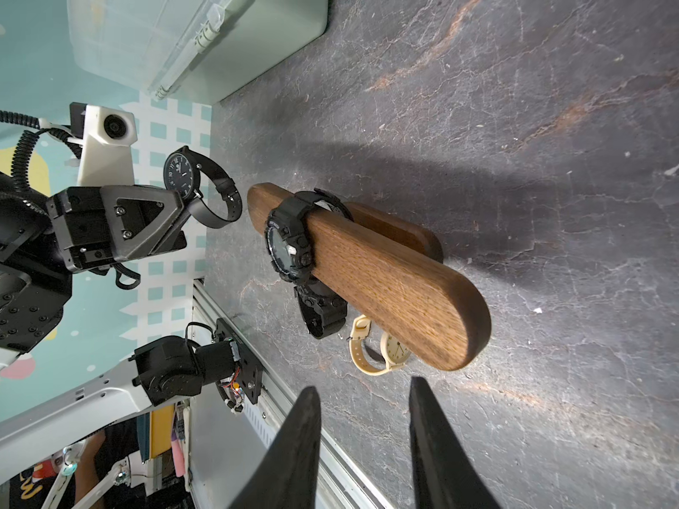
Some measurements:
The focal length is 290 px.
<question>Find the depth of the point at (666, 319). Reply in plain English.</question>
<answer>That's 5.3 in.</answer>
<question>How far away from the viewer does the round-faced watch at (183, 172) sit? Reply in plain English.</question>
<answer>Approximately 10.3 in.</answer>
<question>Nearer to camera: the point at (250, 166), or the point at (286, 446)? Reply in plain English.</question>
<answer>The point at (286, 446) is the nearer one.</answer>
<question>Depth to the point at (256, 103), please. Reply in plain English.</question>
<answer>That's 18.7 in.</answer>
<question>What's the z-distance of the point at (490, 48) from the camera? Reply in plain English.</question>
<answer>Maybe 7.6 in.</answer>
<question>Is the camera more than 4 in away from the point at (476, 34)? Reply YES or NO.</question>
<answer>YES.</answer>
<question>the depth at the point at (323, 101)? Reply in plain English.</question>
<answer>Roughly 13.4 in from the viewpoint.</answer>
